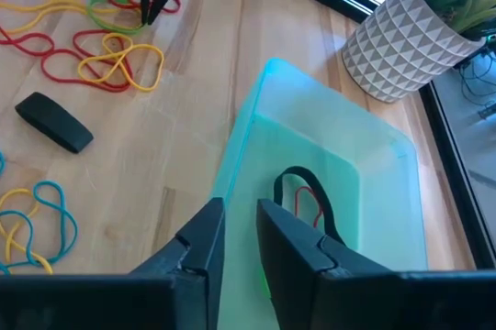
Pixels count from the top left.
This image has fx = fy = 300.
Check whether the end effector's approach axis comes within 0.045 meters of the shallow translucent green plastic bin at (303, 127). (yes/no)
No.

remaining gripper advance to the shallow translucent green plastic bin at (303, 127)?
Approximately 0.239 meters.

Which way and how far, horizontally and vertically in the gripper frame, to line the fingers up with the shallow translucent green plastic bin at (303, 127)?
0.086 meters to the right / 0.027 meters down.

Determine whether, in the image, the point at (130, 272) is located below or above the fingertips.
Below.

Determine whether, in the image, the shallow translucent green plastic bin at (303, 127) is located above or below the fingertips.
Above.

